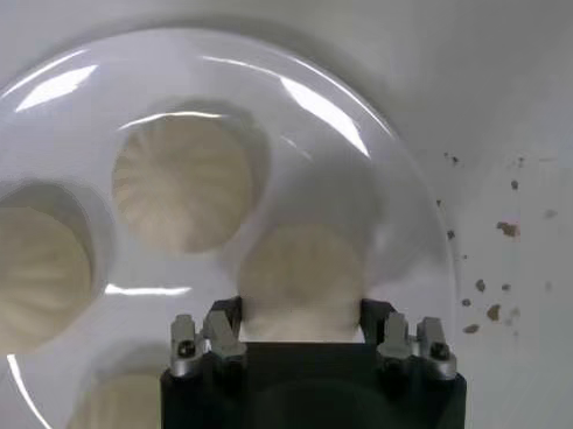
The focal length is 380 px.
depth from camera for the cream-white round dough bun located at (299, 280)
22.5 cm
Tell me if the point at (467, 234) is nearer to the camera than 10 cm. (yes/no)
No
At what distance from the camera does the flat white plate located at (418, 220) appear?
24.1 cm
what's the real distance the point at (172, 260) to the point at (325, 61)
16.2 cm
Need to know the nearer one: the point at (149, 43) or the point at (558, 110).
The point at (149, 43)
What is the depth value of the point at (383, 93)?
25.2 cm
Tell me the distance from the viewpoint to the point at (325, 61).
24.9 cm
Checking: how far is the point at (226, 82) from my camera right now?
22.9 cm
